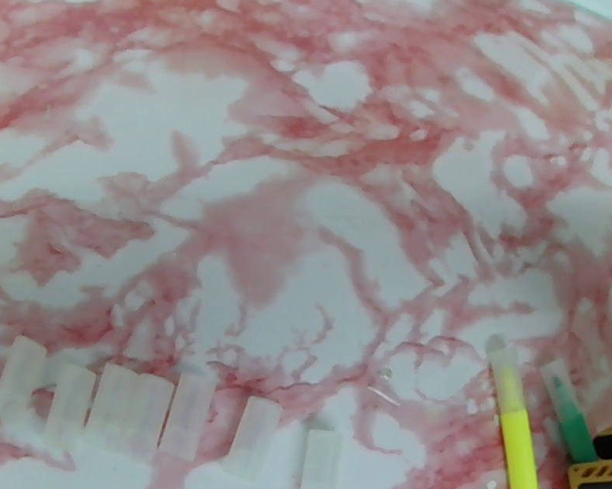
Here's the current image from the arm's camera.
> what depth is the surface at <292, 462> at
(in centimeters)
21.9 centimeters
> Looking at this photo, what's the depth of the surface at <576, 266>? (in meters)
0.325 meters
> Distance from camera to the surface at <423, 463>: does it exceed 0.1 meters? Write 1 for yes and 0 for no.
1
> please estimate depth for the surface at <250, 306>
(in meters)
0.242 meters
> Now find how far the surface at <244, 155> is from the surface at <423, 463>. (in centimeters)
18.0 centimeters
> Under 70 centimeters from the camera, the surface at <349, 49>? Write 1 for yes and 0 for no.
1
